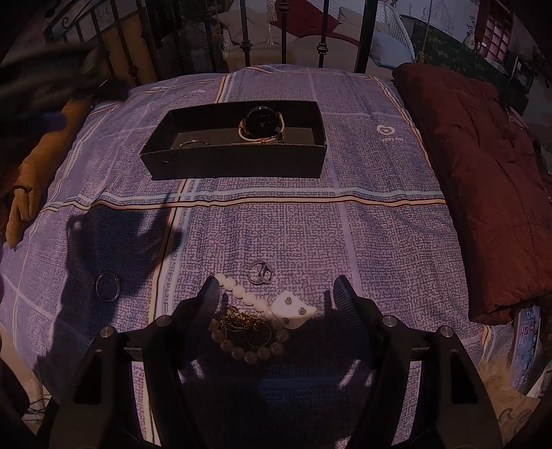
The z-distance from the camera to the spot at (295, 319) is 0.134 m.
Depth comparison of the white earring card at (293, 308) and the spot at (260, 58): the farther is the spot at (260, 58).
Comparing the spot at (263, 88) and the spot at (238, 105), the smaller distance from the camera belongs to the spot at (238, 105).
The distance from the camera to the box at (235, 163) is 0.201 m.
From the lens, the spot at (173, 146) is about 0.253 m away.
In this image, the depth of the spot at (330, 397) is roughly 0.102 m.
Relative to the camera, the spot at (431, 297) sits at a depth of 0.133 m.
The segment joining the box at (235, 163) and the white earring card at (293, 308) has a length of 0.144 m.
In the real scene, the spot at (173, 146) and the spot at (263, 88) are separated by 0.187 m, point to point.
